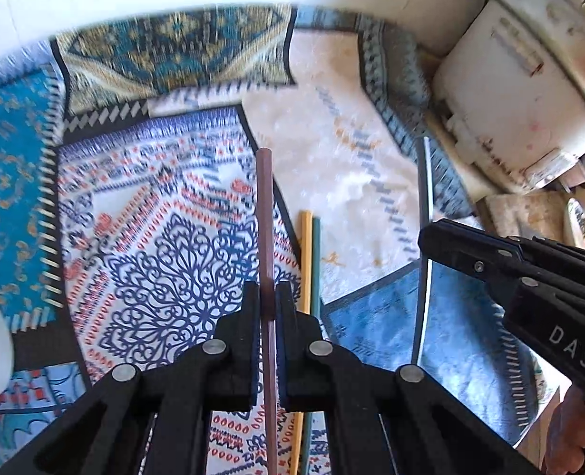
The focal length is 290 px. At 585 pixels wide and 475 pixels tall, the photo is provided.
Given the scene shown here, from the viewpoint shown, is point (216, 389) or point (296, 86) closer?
point (216, 389)

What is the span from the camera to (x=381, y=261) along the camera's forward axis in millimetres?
237

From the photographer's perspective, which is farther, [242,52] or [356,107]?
[356,107]

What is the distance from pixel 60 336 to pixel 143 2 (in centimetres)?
28.2

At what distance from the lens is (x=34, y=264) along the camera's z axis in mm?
147

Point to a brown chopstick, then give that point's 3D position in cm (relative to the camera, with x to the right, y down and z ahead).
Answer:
[266,215], at (-1.2, -1.0, 13.7)

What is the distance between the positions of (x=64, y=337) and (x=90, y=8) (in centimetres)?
27.1

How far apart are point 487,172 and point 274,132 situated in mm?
290

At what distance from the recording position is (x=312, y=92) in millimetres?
287

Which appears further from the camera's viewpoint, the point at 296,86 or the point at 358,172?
the point at 296,86

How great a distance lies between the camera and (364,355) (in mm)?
204

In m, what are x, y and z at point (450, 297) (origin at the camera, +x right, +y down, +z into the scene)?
(0.153, 0.059, 0.250)

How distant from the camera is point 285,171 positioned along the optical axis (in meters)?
0.235

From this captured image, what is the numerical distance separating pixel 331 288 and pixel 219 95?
196 mm

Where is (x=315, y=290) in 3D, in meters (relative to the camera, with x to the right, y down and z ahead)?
(0.017, 0.038, 0.207)

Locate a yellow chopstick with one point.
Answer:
(305, 253)

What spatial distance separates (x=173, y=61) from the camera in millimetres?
237

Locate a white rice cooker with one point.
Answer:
(525, 92)

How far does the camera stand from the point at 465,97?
11.54 inches

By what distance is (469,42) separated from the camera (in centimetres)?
26.6
